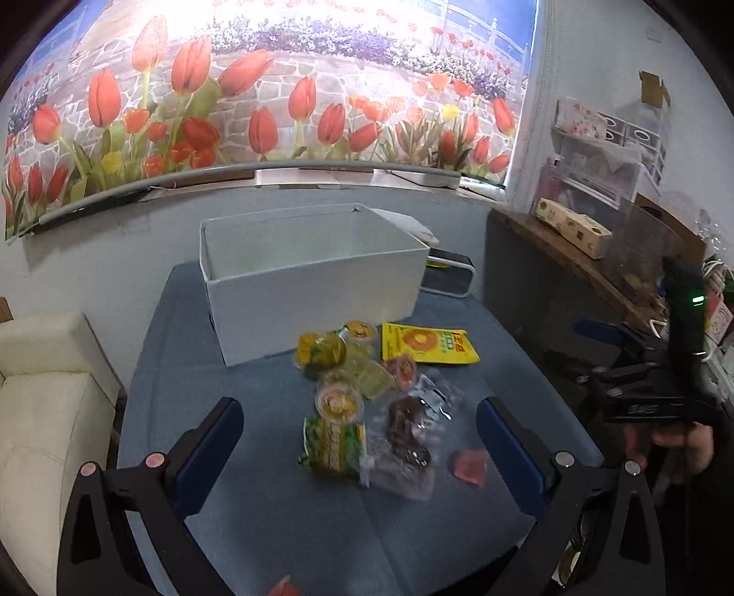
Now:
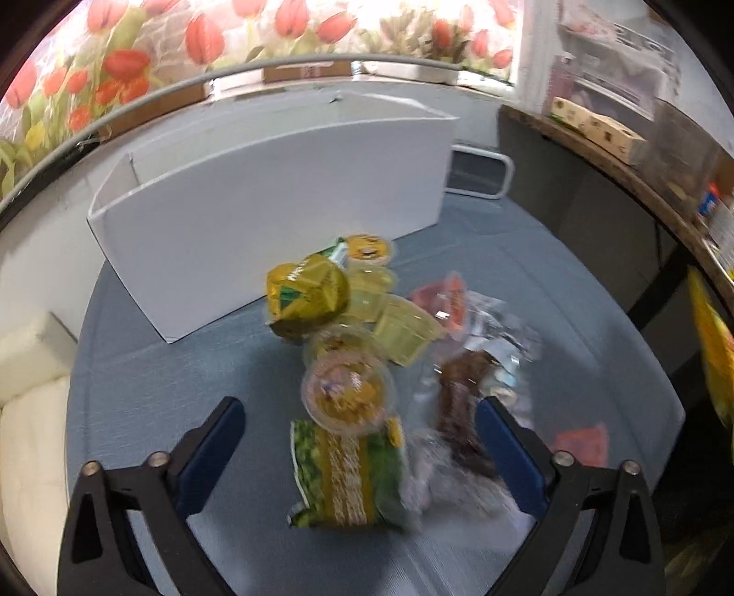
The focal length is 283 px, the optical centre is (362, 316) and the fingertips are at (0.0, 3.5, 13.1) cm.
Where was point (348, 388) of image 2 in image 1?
[339, 402]
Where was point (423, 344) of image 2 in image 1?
[383, 389]
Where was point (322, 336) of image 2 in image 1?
[328, 374]
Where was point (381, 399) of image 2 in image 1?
[356, 410]
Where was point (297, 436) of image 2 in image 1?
[308, 424]
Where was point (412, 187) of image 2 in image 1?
[395, 293]
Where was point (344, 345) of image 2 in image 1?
[339, 381]
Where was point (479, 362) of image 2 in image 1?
[415, 403]
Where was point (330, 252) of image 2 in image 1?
[339, 332]
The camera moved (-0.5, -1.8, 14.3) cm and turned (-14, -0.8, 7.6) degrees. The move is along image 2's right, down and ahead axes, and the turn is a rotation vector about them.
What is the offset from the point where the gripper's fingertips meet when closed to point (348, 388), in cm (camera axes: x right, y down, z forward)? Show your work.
In image 1: (339, 402)
Lens distortion: too large to triangulate
Estimated depth ≈ 14.1 cm
Right of the camera = (x - centre x) × depth / focal length = (348 - 362) × 14.1 / 283 = -0.7 cm
Down from the camera = (y - centre y) × depth / focal length = (388 - 316) × 14.1 / 283 = 3.6 cm
From the fingertips = (right, down, depth) - fingertips = (-0.7, 3.6, 14.1) - (0.0, 3.5, 13.1) = (-0.7, 0.1, 1.0) cm
Between the fingers? maybe
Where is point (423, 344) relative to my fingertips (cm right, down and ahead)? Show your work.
In image 1: (383, 389)
Lens distortion: small
With the camera's turn undone = (383, 389) rotated by (14, 0.8, -7.6) degrees = (391, 315)
Parallax in x = 391 - 423 = -32 px
Pixels from centre = 391 - 362 = 29 px
Depth = (focal length × move right - pixels from centre × move ahead) / parallax = (283 × (-0.5) - 29 × 14.3) / (-32) = (-141.5 - 414.7) / (-32) = -556.2 / (-32) = 17.4 cm
Right of the camera = (x - centre x) × depth / focal length = (423 - 362) × 17.4 / 283 = 3.8 cm
Down from the camera = (y - centre y) × depth / focal length = (344 - 316) × 17.4 / 283 = 1.7 cm
From the fingertips = (right, down, depth) - fingertips = (3.8, 1.7, 17.4) - (0.0, 3.5, 13.1) = (3.8, -1.8, 4.3) cm
Between the fingers? no
